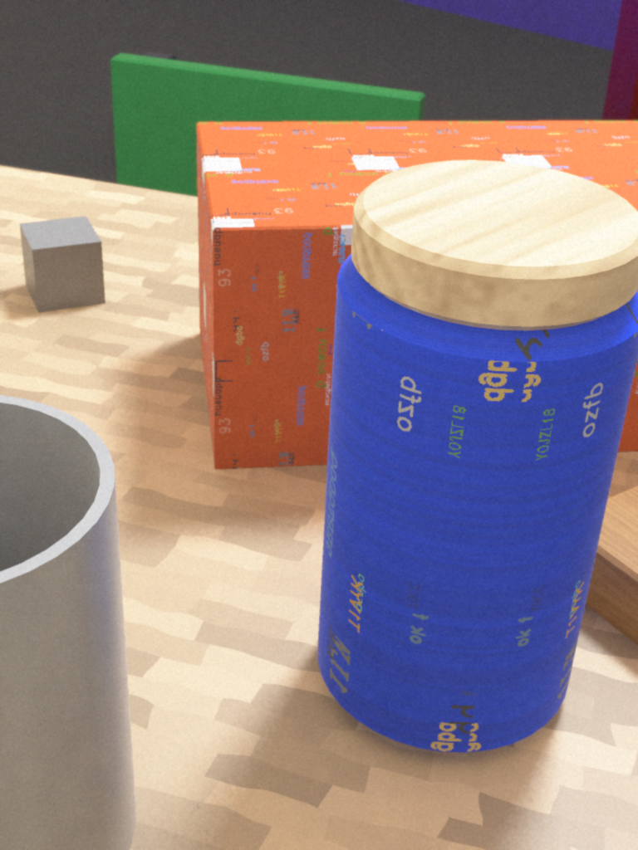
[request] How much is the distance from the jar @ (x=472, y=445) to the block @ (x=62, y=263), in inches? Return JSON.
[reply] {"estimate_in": 12.2}
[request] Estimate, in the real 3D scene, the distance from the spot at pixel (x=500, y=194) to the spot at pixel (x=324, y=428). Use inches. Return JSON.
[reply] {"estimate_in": 6.5}
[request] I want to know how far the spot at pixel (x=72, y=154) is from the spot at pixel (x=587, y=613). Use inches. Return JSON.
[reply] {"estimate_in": 107.9}
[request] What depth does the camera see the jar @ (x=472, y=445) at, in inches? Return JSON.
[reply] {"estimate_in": 10.4}
